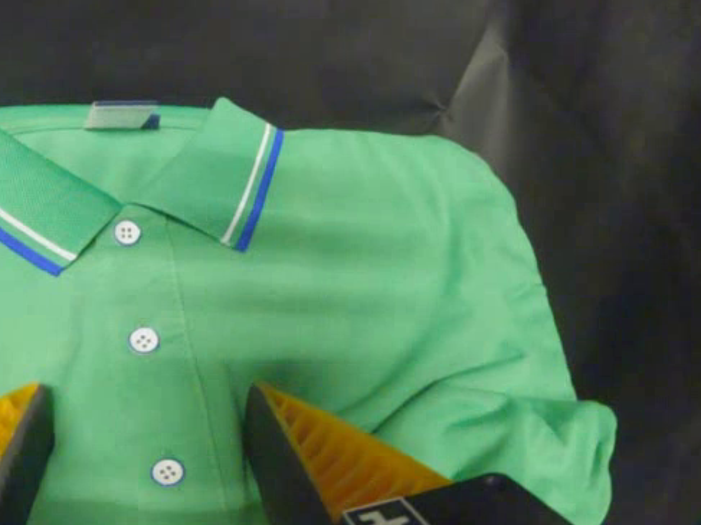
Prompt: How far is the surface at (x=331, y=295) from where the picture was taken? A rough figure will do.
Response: 7 inches

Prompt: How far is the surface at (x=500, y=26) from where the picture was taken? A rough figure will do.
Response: 19 inches

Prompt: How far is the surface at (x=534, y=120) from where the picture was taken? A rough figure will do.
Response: 20 inches

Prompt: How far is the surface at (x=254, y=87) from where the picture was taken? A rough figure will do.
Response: 22 inches

